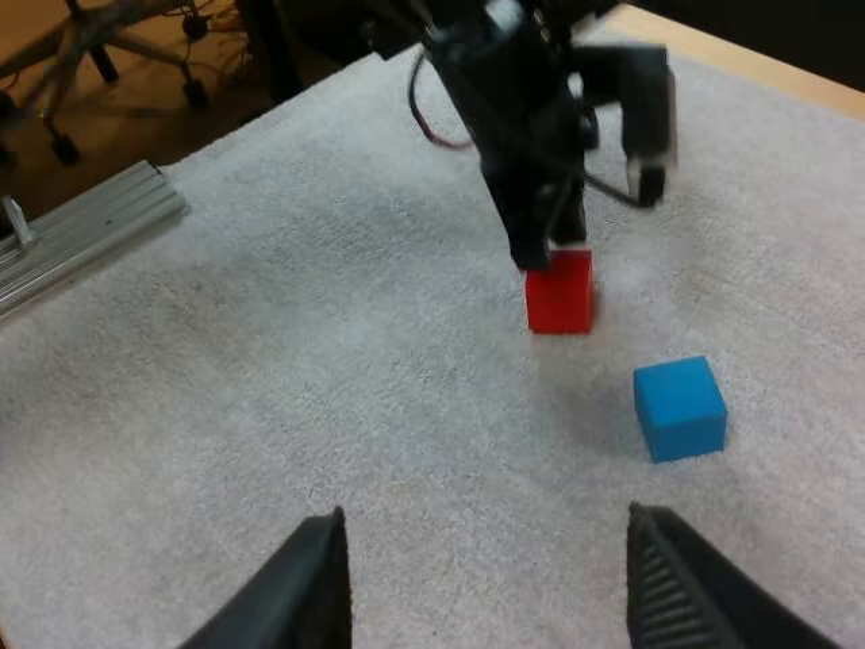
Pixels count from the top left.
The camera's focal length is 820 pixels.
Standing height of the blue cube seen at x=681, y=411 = 4.1 centimetres.
